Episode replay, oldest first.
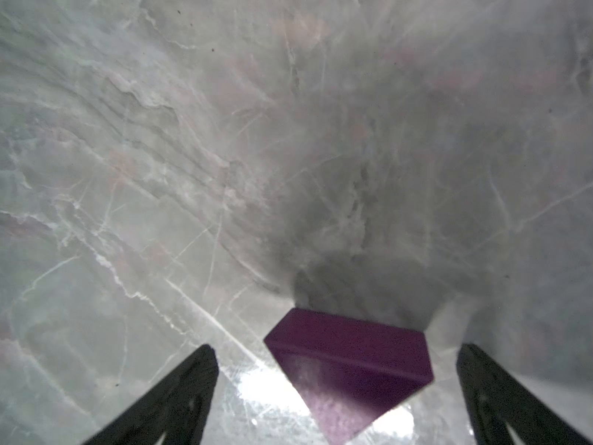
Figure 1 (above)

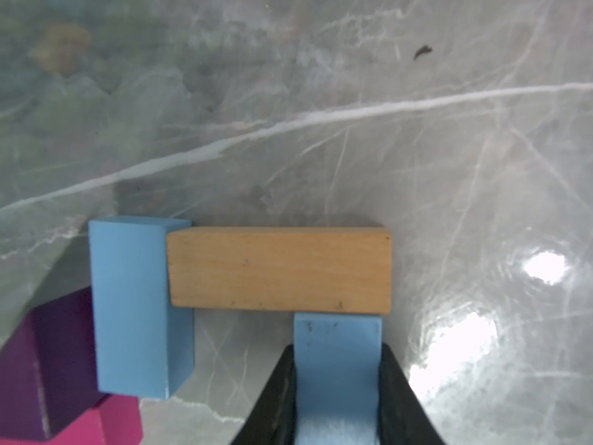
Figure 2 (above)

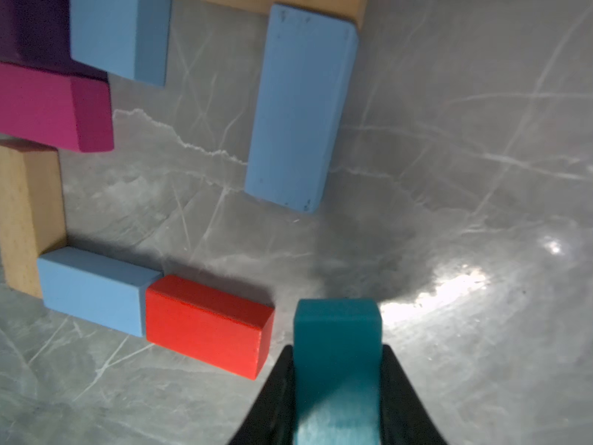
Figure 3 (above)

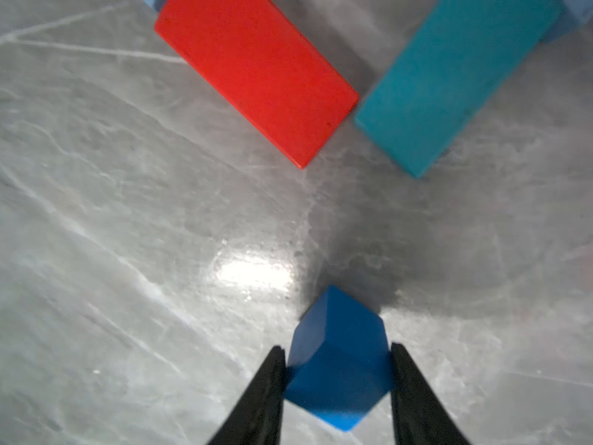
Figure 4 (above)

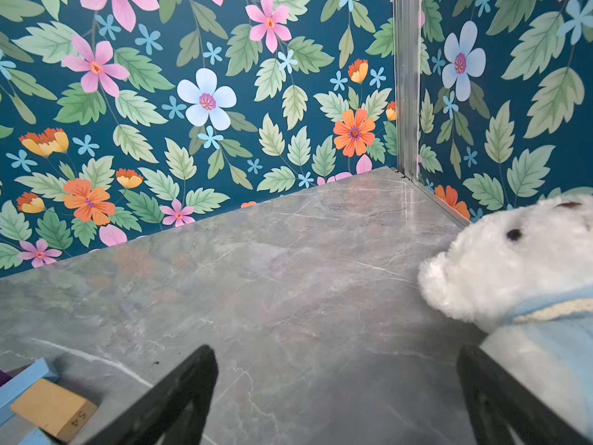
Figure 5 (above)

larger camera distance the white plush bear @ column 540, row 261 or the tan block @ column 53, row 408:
the tan block
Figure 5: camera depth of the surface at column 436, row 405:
171 millimetres
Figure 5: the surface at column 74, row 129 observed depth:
426 millimetres
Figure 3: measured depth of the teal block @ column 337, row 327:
78 millimetres
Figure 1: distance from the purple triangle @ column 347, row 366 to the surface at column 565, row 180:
101 millimetres
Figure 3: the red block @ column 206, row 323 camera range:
124 millimetres
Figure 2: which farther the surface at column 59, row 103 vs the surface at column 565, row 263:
the surface at column 59, row 103
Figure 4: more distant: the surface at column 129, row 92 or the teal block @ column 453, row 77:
the surface at column 129, row 92
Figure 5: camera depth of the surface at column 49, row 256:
505 millimetres
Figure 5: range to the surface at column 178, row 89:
419 millimetres
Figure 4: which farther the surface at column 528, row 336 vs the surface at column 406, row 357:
the surface at column 528, row 336
